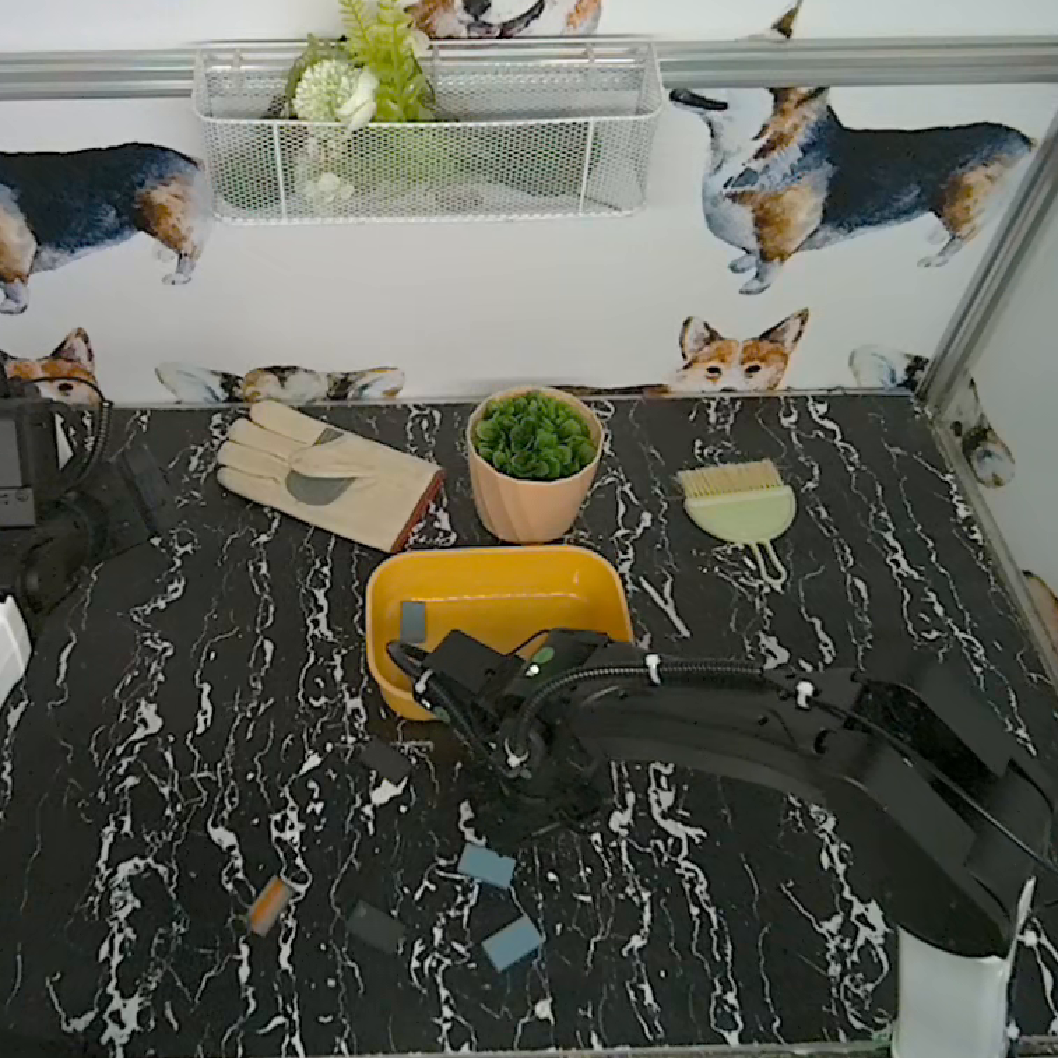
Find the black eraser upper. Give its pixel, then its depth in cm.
(379, 754), 96.0 cm
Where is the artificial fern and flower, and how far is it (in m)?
(362, 85), 0.829 m
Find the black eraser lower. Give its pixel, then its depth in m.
(368, 923), 0.856 m
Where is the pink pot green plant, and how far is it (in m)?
(534, 453), 1.043 m
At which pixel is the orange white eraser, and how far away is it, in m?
(270, 903), 0.865 m
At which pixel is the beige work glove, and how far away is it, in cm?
(280, 457), 117.4 cm
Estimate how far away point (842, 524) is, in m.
1.13
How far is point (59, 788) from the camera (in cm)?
94.0
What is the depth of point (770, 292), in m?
1.17
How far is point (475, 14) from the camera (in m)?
0.93
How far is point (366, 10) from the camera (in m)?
0.81
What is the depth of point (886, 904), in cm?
51.9
